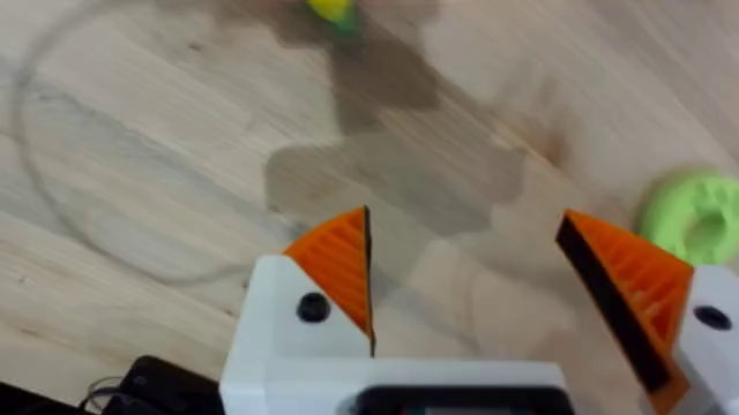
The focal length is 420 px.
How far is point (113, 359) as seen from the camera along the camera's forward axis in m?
0.318

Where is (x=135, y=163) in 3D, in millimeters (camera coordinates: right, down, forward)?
(-148, -31, 270)

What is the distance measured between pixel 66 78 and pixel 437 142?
234 mm

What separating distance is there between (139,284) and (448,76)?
0.261 m

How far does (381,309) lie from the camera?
0.339 m

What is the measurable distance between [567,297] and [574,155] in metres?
0.128

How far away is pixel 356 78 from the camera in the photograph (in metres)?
0.274

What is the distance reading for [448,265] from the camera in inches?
13.15

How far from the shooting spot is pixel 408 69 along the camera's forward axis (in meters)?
0.278

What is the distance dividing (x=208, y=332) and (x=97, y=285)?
3.29 inches

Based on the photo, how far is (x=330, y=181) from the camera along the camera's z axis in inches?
11.61

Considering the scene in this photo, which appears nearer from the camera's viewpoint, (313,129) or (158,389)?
(313,129)

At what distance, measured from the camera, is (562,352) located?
0.386 metres

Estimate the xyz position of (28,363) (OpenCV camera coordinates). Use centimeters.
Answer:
(-24.9, 11.2, 30.9)

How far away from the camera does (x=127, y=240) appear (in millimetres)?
287

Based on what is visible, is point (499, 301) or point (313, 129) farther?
point (499, 301)

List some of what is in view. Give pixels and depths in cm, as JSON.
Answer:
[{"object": "bright green round disc", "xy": [693, 213], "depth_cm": 32.9}]
